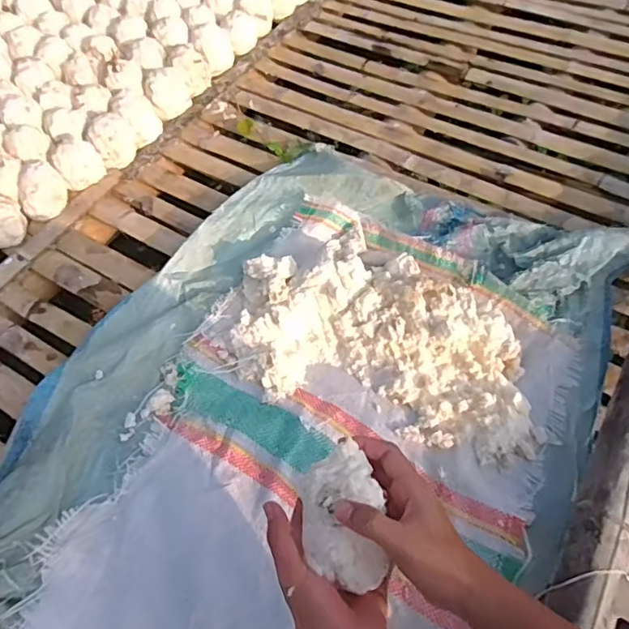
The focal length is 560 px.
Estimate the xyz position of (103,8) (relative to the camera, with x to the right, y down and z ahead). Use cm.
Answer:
(-46.5, -67.5, 122.4)

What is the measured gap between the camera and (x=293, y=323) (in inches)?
31.45

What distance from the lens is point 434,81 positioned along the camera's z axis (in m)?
1.16

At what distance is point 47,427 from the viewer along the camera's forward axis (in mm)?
725

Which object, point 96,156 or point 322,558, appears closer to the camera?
point 322,558

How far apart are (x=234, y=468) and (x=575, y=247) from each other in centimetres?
57.2

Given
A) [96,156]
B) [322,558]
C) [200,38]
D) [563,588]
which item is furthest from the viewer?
[200,38]

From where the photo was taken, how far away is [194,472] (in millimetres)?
706

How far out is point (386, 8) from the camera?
1325 mm

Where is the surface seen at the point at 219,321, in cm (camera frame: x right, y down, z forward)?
(-14.1, 1.0, 82.4)

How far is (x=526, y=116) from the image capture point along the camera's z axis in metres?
1.05

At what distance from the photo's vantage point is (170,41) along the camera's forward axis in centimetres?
116.3

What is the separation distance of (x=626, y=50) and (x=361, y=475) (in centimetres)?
115.1

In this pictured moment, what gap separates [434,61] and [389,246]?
53.6 centimetres

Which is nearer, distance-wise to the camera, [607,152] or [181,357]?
[181,357]

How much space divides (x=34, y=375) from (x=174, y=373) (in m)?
0.21

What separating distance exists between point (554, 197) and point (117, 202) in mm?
771

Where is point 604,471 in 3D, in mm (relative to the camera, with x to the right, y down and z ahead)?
(318, 172, 609)

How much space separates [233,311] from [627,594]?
1.959 feet

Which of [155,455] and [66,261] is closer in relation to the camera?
[155,455]

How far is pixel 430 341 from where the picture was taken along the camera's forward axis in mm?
766

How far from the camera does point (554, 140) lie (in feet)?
3.36

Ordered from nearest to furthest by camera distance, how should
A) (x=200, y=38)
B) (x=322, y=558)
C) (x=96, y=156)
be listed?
(x=322, y=558) < (x=96, y=156) < (x=200, y=38)
